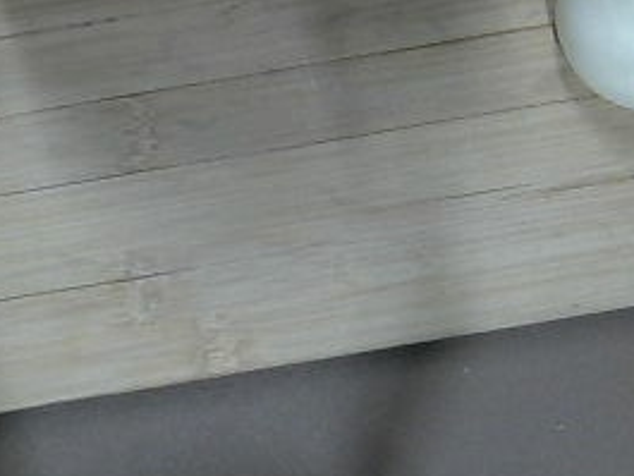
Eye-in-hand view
Looking through the camera, the spot at pixel [307, 240] is about 32.7 centimeters away.
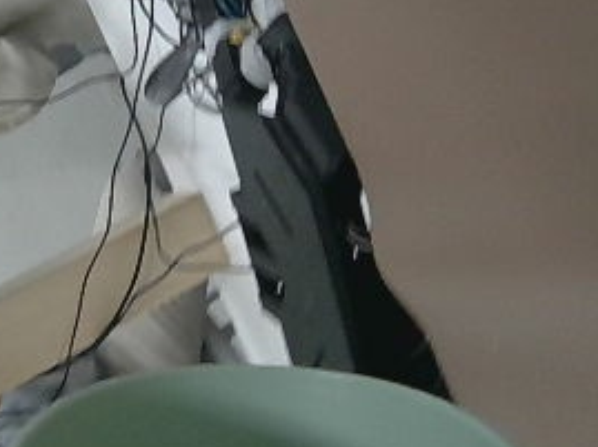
Looking through the camera, the spot at pixel [341, 110] is about 58.9 centimeters away.
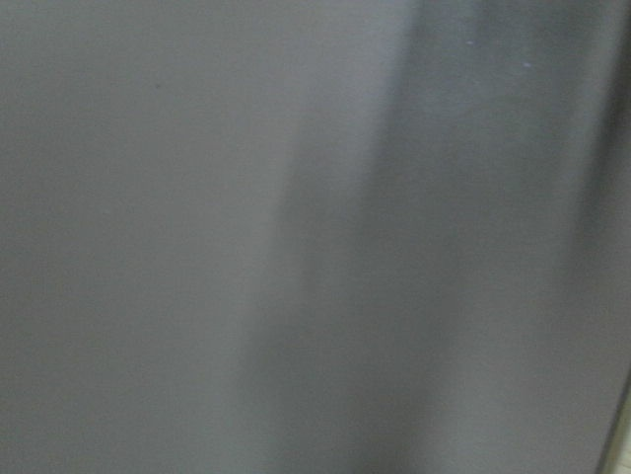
Looking through the camera, the spot at pixel [175, 48] is about 32.1 centimeters away.
